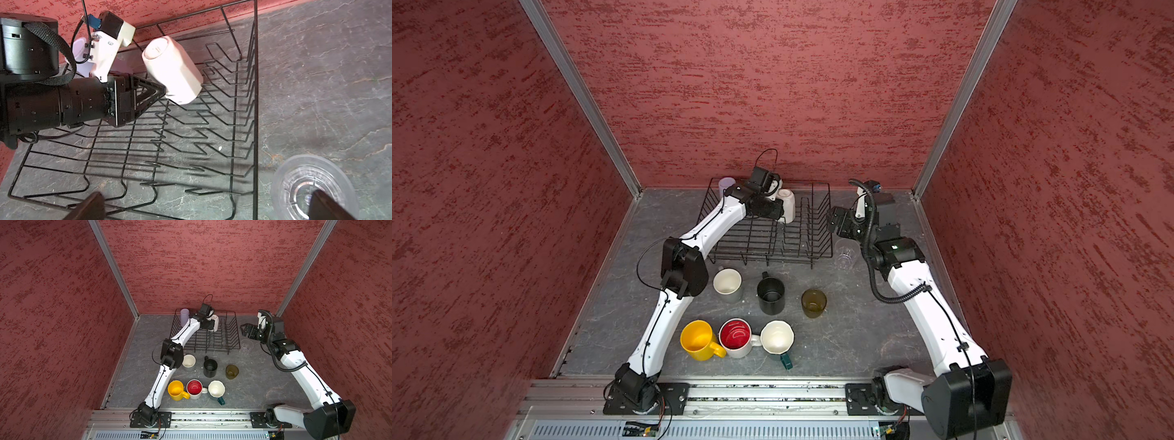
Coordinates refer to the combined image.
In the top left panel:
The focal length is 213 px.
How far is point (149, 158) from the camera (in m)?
0.44
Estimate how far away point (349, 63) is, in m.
0.36
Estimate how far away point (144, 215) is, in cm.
38.8
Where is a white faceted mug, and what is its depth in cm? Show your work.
Pixel: (171, 71)
Opposite edges: (151, 40), (193, 100)
Apparent size = √((193 − 151)² + (100 − 40)²) = 73 px
Physical size ≈ 12.6 cm
Depth = focal length × physical size / apparent size = 213 × 12.6 / 73 = 36.8 cm
